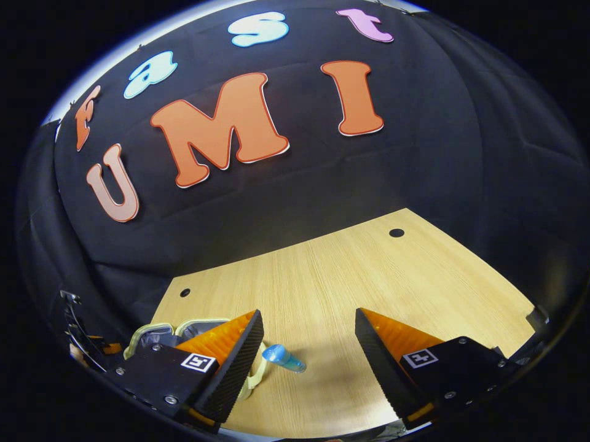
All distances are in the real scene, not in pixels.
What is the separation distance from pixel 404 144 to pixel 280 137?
414 mm

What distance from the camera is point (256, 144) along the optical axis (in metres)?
0.497

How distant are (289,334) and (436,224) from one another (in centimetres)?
80.2

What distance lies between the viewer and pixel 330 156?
550mm

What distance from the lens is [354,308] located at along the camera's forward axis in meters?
0.407

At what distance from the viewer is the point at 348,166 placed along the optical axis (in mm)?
578

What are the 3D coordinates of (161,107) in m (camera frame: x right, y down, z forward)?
(-0.382, -0.368, 0.370)

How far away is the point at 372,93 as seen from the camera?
44.0 cm

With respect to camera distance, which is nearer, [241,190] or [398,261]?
[398,261]

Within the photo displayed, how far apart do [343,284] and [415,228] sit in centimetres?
35.4

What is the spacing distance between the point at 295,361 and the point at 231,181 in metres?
0.537

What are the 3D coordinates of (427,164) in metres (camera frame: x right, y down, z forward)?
(0.502, -0.252, 0.602)

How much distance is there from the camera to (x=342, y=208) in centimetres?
66.5

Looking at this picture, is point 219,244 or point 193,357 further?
point 219,244

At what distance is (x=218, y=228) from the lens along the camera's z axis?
0.635 m

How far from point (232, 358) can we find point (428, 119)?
828 millimetres

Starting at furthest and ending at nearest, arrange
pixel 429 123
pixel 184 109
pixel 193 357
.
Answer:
1. pixel 429 123
2. pixel 184 109
3. pixel 193 357

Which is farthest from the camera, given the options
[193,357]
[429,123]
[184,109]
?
[429,123]

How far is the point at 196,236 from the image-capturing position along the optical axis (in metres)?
0.636

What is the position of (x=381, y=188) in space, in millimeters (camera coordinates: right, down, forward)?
(307, -132, 643)

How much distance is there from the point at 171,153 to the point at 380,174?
0.666m

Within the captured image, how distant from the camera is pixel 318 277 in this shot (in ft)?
1.781

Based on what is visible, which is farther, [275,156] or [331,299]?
[275,156]
